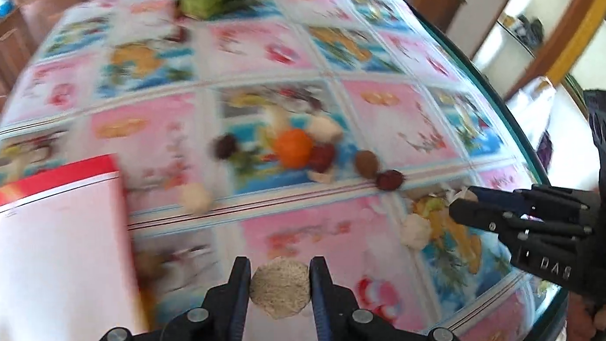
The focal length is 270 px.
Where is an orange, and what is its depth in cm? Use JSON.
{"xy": [294, 143], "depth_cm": 20.8}
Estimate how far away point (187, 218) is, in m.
0.20
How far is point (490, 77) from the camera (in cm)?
105.1
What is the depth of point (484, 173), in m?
0.27
